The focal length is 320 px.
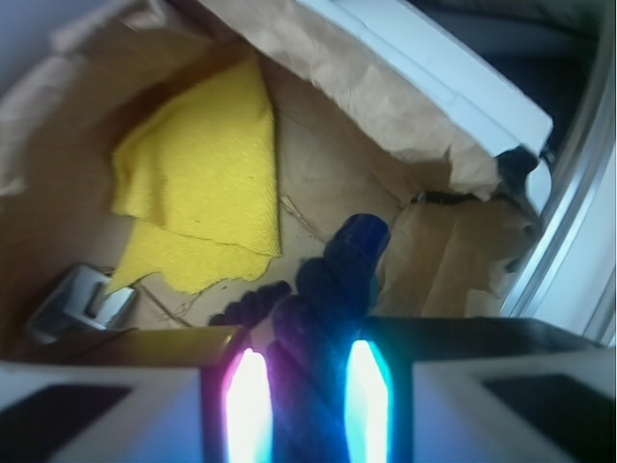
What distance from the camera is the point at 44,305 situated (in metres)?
0.187

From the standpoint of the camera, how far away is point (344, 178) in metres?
0.214

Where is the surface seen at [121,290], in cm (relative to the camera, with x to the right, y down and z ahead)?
(-11.4, 3.6, 20.5)

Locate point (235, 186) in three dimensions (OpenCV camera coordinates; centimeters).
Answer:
(-3.7, -3.1, 20.2)

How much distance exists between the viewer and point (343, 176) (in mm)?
214

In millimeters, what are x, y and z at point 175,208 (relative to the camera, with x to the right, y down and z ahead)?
(-75, -17, 200)

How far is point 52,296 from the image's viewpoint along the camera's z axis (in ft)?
0.622

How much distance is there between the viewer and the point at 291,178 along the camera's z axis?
8.44 inches

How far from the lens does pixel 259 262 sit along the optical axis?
8.14 inches

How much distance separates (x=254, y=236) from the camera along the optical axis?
7.98 inches

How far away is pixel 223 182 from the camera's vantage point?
0.661 feet

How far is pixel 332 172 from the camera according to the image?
0.214 meters

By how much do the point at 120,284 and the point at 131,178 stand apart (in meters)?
0.070
